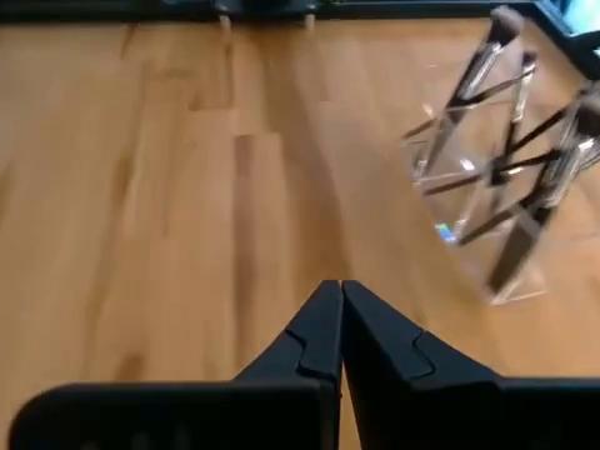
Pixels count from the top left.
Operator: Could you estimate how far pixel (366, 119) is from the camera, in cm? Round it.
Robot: 40 centimeters.
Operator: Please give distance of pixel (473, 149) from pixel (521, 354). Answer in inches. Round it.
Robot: 8 inches.
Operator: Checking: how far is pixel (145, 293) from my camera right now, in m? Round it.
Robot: 0.28 meters.
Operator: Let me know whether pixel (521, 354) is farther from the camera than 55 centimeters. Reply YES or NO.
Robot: NO.
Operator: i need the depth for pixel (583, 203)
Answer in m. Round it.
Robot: 0.35 meters.
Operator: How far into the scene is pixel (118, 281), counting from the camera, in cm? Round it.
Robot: 29 centimeters.
